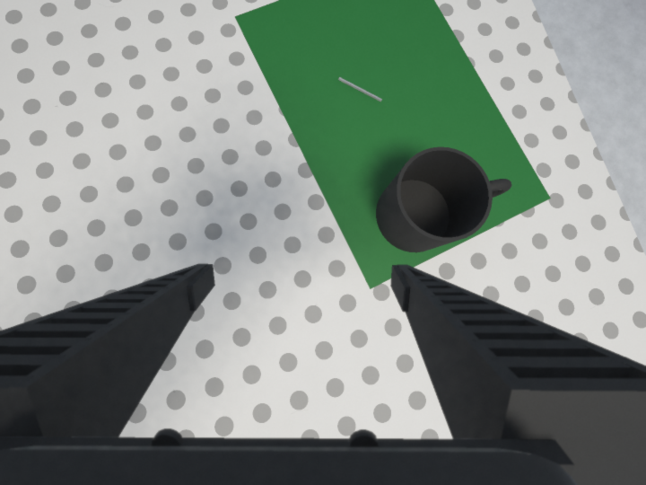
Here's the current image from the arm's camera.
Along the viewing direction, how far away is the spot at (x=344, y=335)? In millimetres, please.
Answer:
309 millimetres
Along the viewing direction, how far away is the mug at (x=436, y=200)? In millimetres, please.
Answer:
330 millimetres
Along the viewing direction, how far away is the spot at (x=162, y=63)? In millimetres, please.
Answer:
341 millimetres
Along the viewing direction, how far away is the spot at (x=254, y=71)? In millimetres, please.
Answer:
345 millimetres
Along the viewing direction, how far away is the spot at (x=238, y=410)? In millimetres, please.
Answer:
293 millimetres
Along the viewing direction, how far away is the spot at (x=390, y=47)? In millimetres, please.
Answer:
359 millimetres
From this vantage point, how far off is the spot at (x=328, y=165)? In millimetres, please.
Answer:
334 millimetres
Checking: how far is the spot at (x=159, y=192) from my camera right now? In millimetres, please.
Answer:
319 millimetres
